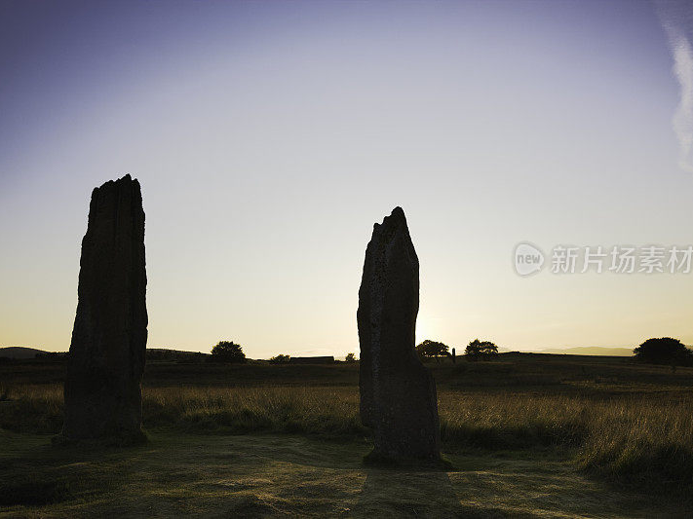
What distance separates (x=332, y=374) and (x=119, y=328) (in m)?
38.4

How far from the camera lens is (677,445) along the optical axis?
376 inches

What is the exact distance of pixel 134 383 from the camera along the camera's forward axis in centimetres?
1298

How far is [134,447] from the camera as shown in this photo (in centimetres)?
1209

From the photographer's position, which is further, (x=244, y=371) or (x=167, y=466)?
(x=244, y=371)

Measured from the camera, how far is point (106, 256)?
13.0m

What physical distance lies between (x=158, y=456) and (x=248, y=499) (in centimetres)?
407

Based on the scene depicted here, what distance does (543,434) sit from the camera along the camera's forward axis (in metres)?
12.9

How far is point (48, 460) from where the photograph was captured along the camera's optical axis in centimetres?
1026

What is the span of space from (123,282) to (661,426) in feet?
39.6

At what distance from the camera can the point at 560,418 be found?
13590 millimetres

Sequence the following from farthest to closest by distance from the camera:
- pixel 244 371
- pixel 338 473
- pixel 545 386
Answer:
pixel 244 371 > pixel 545 386 > pixel 338 473

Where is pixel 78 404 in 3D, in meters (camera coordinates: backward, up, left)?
(-12.42, -3.29, 6.06)

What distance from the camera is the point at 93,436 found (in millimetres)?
12256

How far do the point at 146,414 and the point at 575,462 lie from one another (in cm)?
1246

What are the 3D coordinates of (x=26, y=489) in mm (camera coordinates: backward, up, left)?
(-8288, -3479, 4832)

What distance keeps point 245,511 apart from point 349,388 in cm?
2496

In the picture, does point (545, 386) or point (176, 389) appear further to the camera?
point (545, 386)

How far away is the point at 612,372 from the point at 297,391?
34.1 meters

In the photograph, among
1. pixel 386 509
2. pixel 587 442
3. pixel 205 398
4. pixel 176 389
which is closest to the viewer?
pixel 386 509

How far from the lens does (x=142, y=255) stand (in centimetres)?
1374

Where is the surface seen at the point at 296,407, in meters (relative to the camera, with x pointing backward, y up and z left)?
(-16.14, -4.35, 1.46)

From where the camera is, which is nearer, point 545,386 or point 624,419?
point 624,419
